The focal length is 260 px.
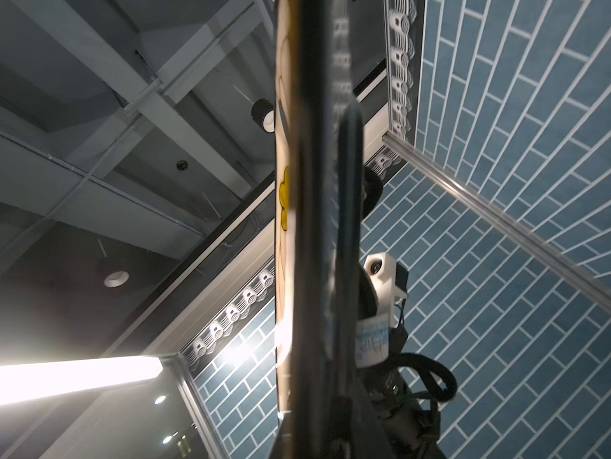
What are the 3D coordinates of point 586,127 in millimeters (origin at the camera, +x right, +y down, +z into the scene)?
(450, -152, 395)

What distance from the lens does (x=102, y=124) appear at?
1.61 metres

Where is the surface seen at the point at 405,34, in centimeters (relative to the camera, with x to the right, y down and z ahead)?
(21.1, -37.8, 54.7)

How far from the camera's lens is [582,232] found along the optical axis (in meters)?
0.53

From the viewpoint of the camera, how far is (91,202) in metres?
1.78

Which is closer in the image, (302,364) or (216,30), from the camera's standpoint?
(302,364)

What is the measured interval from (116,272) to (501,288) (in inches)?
83.41

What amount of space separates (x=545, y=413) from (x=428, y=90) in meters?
0.75

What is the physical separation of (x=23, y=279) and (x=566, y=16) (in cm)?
281.8

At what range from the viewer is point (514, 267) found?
66.3 cm

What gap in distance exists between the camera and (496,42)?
16.45 inches

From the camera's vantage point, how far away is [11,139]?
55.33 inches

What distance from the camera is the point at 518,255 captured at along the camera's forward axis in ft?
2.19

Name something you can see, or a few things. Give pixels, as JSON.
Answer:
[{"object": "plate", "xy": [307, 238]}]

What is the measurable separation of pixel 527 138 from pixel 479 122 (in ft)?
0.32

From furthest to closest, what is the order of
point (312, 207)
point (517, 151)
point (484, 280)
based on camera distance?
1. point (484, 280)
2. point (517, 151)
3. point (312, 207)

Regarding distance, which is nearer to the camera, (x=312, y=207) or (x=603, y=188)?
(x=312, y=207)

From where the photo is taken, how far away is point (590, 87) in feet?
1.17
